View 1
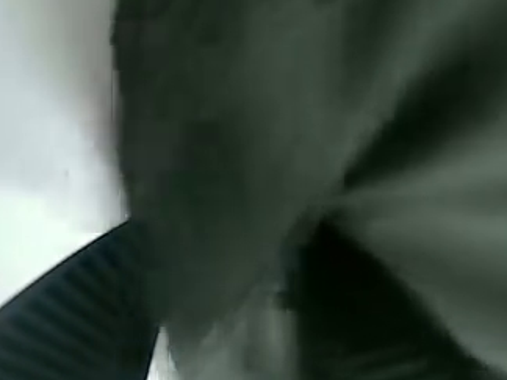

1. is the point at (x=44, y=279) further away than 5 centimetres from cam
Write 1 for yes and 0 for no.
1
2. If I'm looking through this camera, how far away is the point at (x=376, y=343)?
9.4 centimetres
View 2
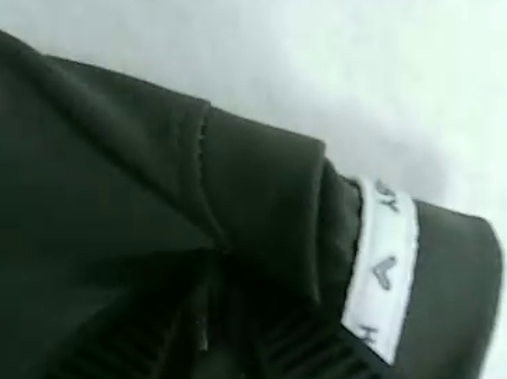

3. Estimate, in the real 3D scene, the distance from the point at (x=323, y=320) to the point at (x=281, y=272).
1.5 centimetres
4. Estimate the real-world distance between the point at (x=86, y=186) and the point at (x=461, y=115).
7.4 centimetres
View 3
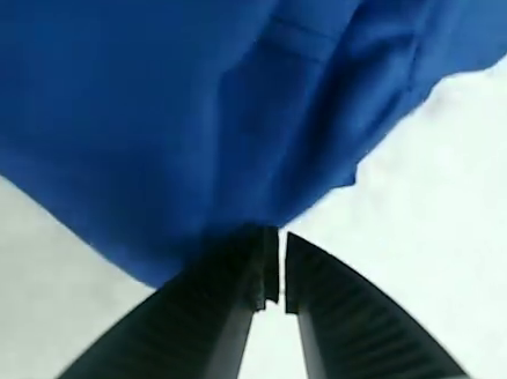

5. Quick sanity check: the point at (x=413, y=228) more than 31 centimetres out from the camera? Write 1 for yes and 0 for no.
0
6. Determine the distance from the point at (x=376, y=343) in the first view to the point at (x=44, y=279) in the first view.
4.8 centimetres
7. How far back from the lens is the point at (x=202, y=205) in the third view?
14.0 centimetres
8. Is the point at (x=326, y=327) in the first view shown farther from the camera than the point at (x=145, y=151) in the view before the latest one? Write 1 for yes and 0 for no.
0
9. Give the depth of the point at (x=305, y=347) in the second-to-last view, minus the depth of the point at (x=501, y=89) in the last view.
-3.4 centimetres
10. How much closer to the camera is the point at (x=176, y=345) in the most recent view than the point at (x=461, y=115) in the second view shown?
2.9 centimetres
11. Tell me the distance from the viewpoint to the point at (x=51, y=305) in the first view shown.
10.1 centimetres
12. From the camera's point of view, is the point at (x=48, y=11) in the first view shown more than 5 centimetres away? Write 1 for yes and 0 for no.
1
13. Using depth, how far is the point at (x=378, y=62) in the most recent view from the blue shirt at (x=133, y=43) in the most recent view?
6.0 centimetres
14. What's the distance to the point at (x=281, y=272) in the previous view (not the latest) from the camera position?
12.0 centimetres
